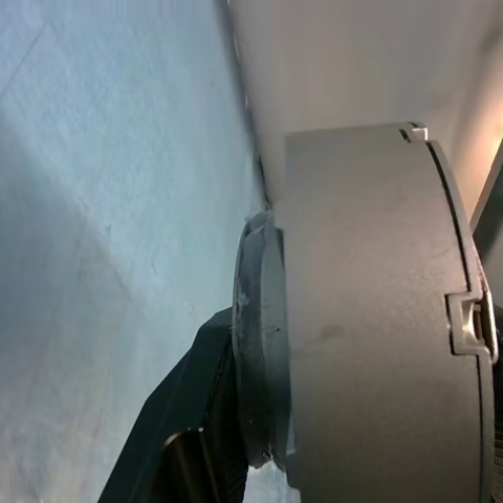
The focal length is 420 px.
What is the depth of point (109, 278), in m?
0.195
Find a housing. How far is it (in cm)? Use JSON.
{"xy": [379, 315], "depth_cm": 6.5}
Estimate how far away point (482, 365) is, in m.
0.064
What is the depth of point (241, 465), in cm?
7.5
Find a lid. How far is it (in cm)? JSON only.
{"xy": [257, 347], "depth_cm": 7.2}
